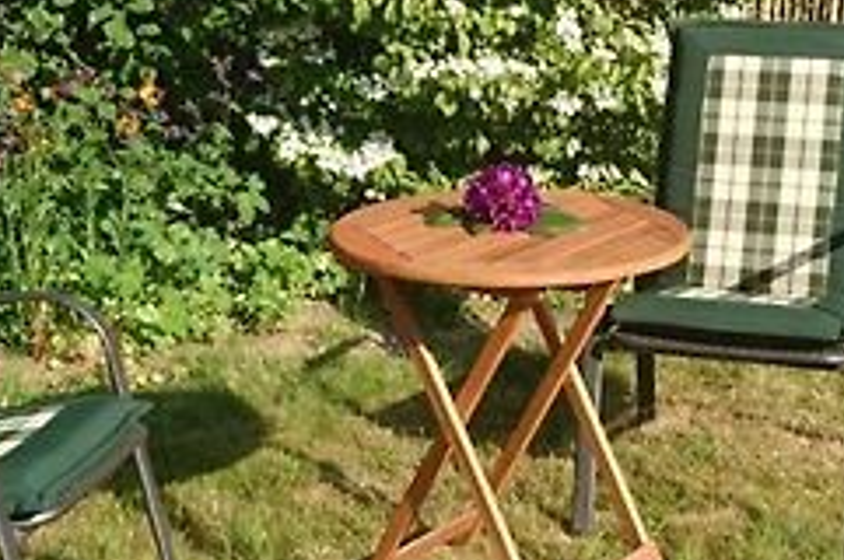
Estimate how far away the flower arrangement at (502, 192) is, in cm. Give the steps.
Opposite edges: (461, 198), (542, 197)
Actual size ≈ 19.0 cm
Apparent size = √((542 − 461)² + (198 − 197)²) = 81 px
Focal length ≈ 1450 px
Depth = focal length × actual size ÷ apparent size = 1450 × 19.0 ÷ 81 = 340.1 cm
